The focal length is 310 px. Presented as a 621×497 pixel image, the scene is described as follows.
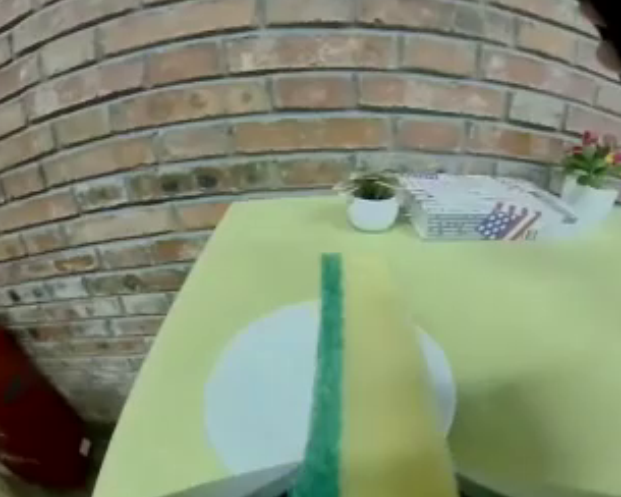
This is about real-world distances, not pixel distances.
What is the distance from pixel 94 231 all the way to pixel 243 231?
13.68 inches

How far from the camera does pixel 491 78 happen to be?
0.422m

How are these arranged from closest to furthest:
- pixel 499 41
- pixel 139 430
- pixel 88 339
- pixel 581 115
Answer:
pixel 139 430 → pixel 499 41 → pixel 581 115 → pixel 88 339

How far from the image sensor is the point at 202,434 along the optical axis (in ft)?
0.529

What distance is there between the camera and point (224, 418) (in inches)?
6.23

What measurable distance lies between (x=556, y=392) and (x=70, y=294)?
0.844 m

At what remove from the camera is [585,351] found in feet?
0.600

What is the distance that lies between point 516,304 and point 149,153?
549 mm

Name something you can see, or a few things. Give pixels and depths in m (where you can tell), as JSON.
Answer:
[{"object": "sponge", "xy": [379, 491]}, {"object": "brick wall", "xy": [306, 60], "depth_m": 0.426}]

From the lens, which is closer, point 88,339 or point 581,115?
point 581,115

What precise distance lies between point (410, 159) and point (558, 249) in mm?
266

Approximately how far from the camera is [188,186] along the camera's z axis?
511 mm

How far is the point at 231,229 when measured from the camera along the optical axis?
16.53 inches

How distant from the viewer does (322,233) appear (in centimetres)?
39.0

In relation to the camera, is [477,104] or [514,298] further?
[477,104]

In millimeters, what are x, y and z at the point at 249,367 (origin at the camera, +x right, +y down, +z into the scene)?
(-42, 78, 194)

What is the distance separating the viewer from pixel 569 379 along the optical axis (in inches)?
6.40

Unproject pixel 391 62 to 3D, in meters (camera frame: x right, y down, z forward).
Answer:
(0.110, -0.278, 0.423)
